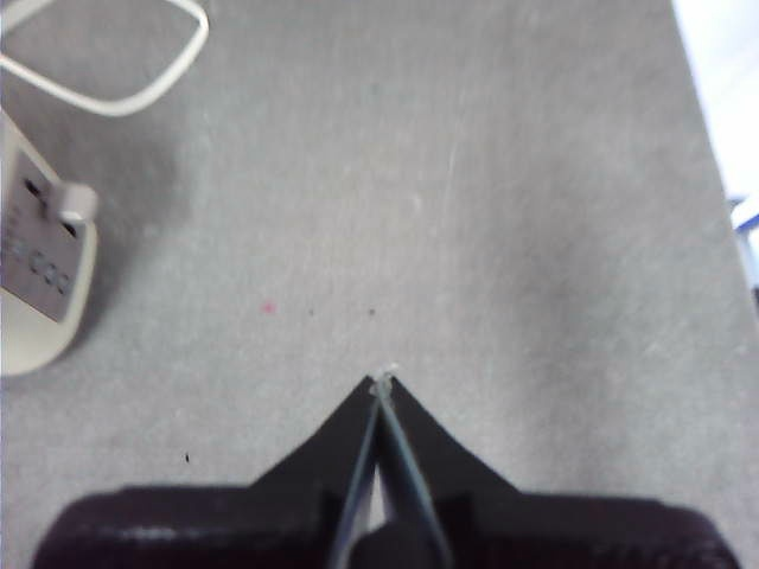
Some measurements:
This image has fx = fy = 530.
> Figure out whether the button seen at (x=74, y=199) lies left or right of the hand.
left
> depth from camera for the button seen at (x=74, y=199)
13.3 in
